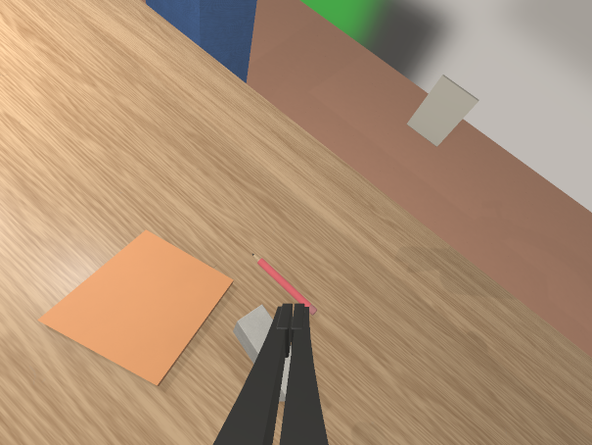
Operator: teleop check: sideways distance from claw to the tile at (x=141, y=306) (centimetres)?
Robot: 13.9 centimetres left.
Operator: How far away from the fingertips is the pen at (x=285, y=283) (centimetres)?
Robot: The gap is 13.1 centimetres.
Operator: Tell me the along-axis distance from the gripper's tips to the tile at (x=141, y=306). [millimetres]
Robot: 66 millimetres more.
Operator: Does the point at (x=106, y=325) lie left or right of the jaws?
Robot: Left, I think.
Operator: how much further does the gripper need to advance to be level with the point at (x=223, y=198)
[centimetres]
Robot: About 18.8 centimetres along the axis.
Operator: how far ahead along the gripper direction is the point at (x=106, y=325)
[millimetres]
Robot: 49 millimetres more.
